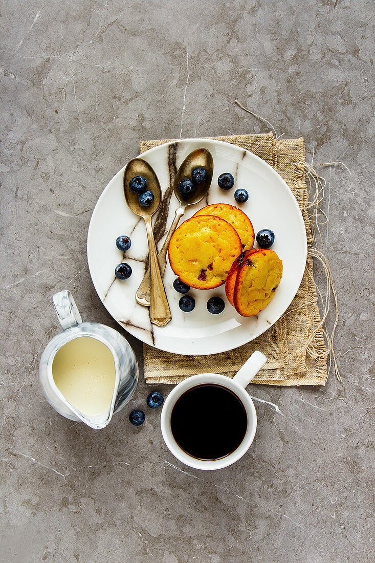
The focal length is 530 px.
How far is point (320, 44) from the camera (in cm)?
52.5
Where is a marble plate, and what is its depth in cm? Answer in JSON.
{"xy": [197, 321], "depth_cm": 49.3}
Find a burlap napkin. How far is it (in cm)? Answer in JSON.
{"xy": [291, 324], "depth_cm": 51.1}
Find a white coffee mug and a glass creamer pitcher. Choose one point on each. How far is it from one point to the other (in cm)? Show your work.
White coffee mug: pixel (229, 385), depth ≈ 45.3 cm
Glass creamer pitcher: pixel (86, 368), depth ≈ 45.6 cm
Difference across the image ≈ 12.4 cm
Depth difference = 45.6 - 45.3 = 0.3 cm
Straight-line distance = sqrt(difference across the image^2 + depth difference^2) = sqrt(12.4^2 + 0.3^2) = 12.4 cm
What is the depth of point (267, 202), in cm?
49.0
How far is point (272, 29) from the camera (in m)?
0.52
